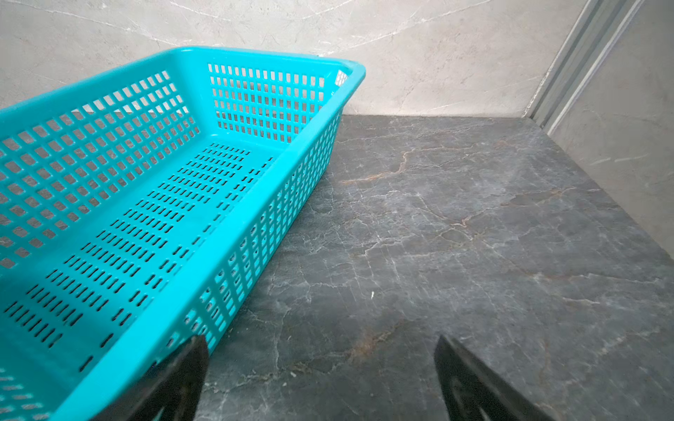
Operator: What lateral offset do the fingertips have to make up to be aligned with the teal basket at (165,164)? Give it in centimetres.
Robot: left by 20.6 cm
Operator: Still short of the teal basket after the jaws advance 50 cm straight ahead? True or false?
Robot: false
Operator: If I want the jaws centered on the teal basket vertically in the wrist view, how far up or down do I go? Give it in centimetres.
Robot: up by 0.3 cm
